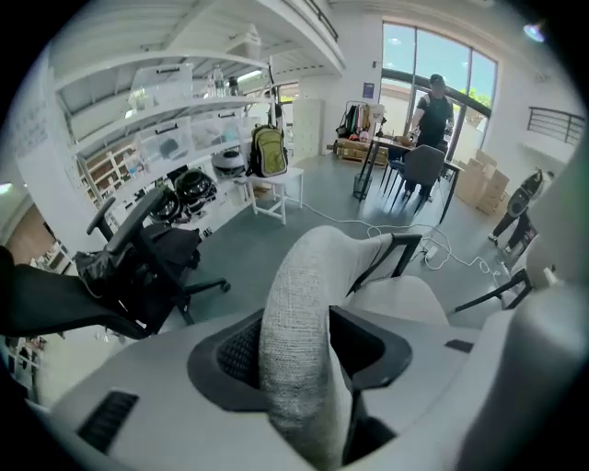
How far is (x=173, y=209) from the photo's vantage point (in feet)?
2.882

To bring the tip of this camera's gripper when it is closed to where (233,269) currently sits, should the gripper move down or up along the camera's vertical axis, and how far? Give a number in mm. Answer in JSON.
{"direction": "down", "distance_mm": 188}

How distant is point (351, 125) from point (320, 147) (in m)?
1.173

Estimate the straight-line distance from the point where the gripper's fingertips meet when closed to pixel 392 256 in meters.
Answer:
0.378

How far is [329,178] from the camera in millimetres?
2190

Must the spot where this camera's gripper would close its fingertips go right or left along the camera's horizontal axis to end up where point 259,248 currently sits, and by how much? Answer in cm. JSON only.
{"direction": "left", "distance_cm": 31.6}

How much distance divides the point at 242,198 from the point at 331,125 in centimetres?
371.4

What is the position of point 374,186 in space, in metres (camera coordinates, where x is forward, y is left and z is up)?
(1.978, -1.227, 0.804)

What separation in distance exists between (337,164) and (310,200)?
180.7 cm

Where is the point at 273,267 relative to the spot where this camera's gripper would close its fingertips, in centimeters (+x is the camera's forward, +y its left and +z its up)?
(87.8, 17.4, -16.8)

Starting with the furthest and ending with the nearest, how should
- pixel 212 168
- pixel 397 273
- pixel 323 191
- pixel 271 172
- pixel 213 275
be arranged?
pixel 323 191
pixel 212 168
pixel 271 172
pixel 213 275
pixel 397 273

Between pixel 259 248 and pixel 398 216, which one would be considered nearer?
pixel 259 248

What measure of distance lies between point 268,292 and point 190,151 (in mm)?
1226

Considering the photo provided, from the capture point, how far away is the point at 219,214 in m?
1.429

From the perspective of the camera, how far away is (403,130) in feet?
9.038

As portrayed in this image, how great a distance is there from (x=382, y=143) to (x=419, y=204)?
88.8 cm

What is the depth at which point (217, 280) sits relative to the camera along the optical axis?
798mm

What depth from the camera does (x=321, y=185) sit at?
196.8cm

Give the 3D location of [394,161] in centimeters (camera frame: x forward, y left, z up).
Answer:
(155.0, -134.3, 104.0)

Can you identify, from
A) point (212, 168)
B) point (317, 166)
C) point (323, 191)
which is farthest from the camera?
point (317, 166)

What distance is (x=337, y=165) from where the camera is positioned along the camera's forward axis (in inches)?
109.08

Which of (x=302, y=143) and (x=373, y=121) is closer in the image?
(x=373, y=121)

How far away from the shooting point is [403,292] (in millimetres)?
399

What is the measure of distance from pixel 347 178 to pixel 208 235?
2.215m

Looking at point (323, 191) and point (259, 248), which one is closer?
point (259, 248)

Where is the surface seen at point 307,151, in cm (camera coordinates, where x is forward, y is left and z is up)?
(403.5, -35.3, 273.6)

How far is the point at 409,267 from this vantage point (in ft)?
3.054
